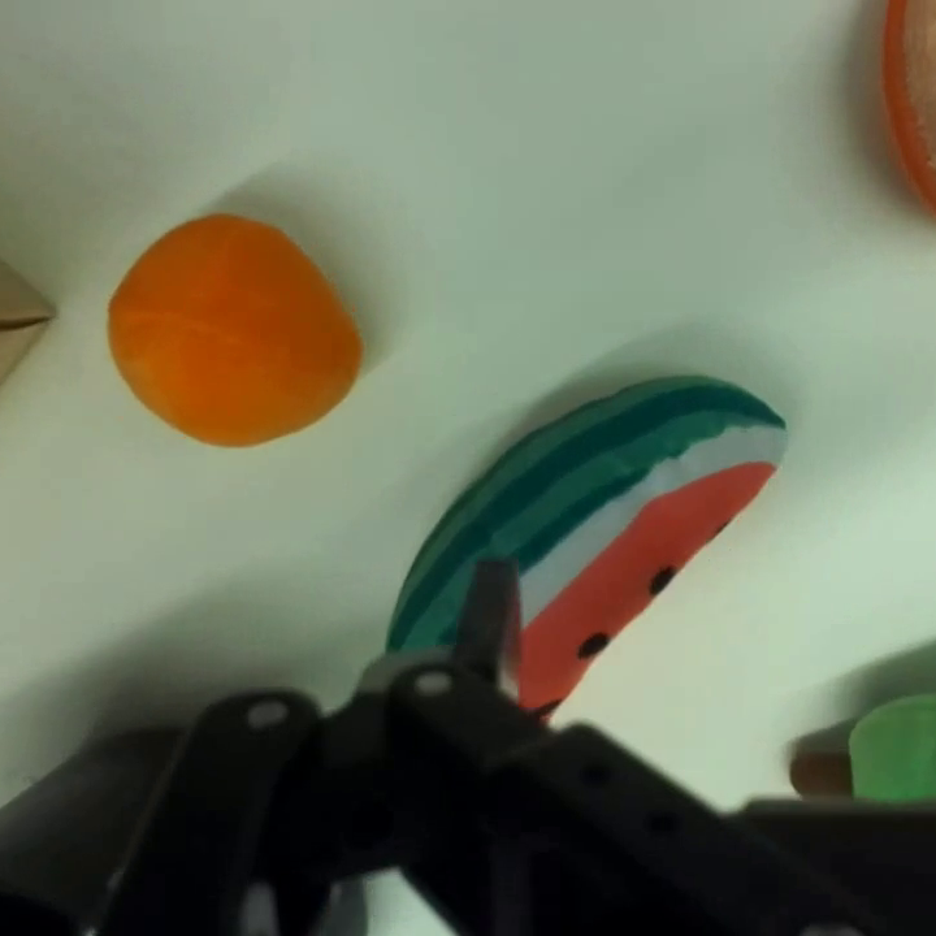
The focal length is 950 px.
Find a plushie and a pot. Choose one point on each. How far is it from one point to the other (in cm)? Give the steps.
Plushie: at (583, 520), depth ≈ 20.9 cm
Pot: at (29, 833), depth ≈ 21.7 cm
Offset across the image ≈ 14.5 cm
Depth offset = 21.7 - 20.9 = 0.8 cm
Distance = √(offset across the image² + depth offset²) = √(14.5² + 0.8²) = 14.5 cm
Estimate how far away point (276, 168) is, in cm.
24.4
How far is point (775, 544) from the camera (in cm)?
25.5
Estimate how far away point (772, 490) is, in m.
0.252
